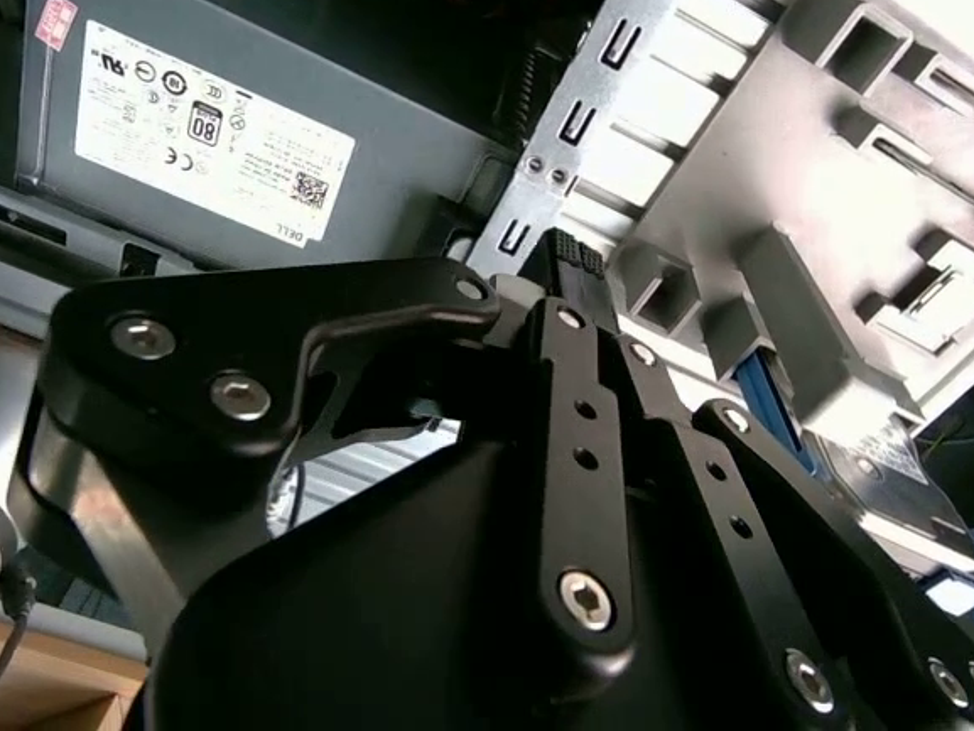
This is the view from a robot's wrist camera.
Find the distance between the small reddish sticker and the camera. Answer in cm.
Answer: 17.9 cm
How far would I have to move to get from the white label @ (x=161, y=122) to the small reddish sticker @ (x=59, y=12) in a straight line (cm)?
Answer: 3.5 cm
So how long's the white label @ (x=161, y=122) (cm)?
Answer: 7.7 cm
